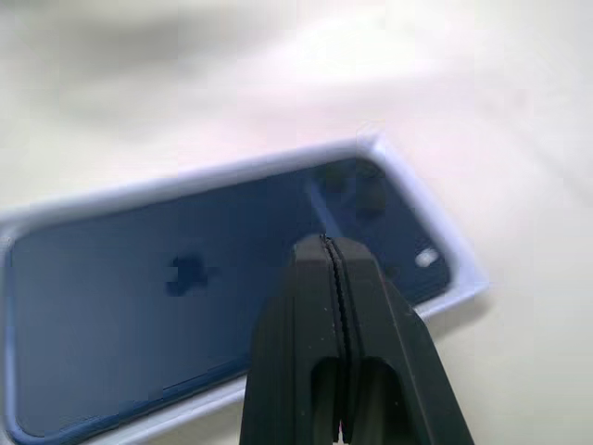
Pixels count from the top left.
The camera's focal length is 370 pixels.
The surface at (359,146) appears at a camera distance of 0.178 metres.
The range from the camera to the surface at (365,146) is 0.179 metres.
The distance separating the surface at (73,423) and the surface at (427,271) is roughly 0.117 metres.
